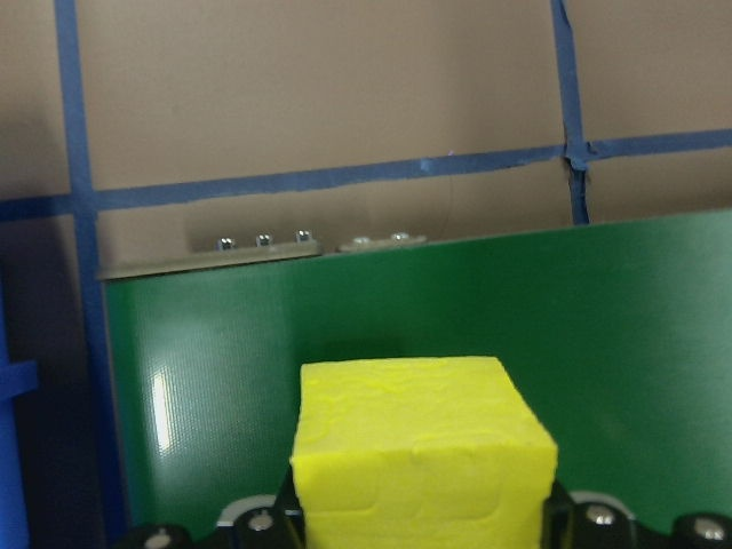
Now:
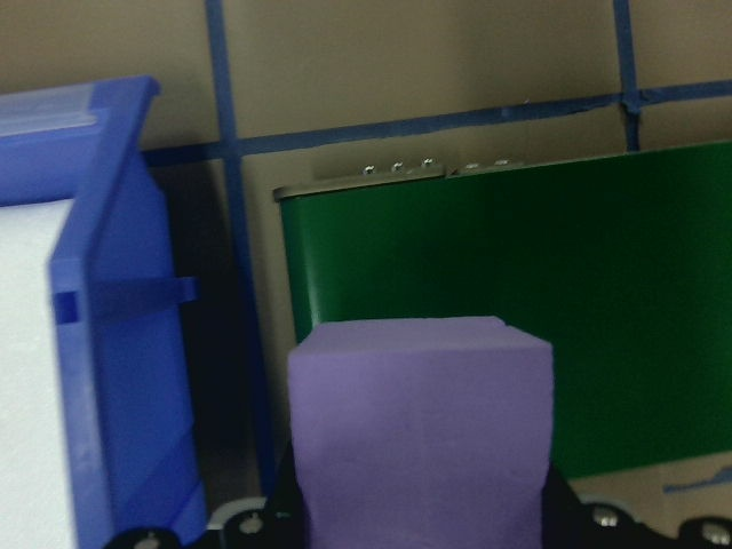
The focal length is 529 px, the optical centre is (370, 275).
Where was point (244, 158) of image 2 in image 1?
[101, 214]
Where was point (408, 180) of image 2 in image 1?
[270, 259]
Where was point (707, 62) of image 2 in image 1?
[666, 110]
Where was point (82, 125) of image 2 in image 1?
out of view
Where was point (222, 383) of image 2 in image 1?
[61, 497]
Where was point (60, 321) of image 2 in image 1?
out of view
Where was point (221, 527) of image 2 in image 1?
on the gripper
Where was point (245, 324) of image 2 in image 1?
[93, 422]
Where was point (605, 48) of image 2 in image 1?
[546, 92]
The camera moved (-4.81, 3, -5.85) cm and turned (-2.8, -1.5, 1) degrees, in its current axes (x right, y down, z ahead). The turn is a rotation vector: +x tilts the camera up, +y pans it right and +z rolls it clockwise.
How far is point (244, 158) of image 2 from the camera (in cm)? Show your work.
In image 1: (101, 214)
Lens distortion: small
Corrected for the turn = (101, 214) rotated by (2.8, 1.5, -1) degrees = (115, 193)
Parallax in x = 115 − 244 = -129 px
Pixels from centre = 115 − 370 = -255 px
Depth = (focal length × move right − pixels from centre × move ahead) ÷ parallax = (529 × (-4.81) − (-255) × (-5.85)) ÷ (-129) = (-2544.49 − 1491.75) ÷ (-129) = -4036.24 ÷ (-129) = 31.3 cm
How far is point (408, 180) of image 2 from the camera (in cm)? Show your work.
In image 1: (270, 259)
Lens distortion: small
Corrected for the turn = (270, 259) rotated by (2.8, 1.5, -1) degrees = (284, 235)
Parallax in x = 284 − 408 = -124 px
Pixels from centre = 284 − 370 = -86 px
Depth = (focal length × move right − pixels from centre × move ahead) ÷ parallax = (529 × (-4.81) − (-86) × (-5.85)) ÷ (-124) = (-2544.49 − 503.1) ÷ (-124) = -3047.59 ÷ (-124) = 24.6 cm
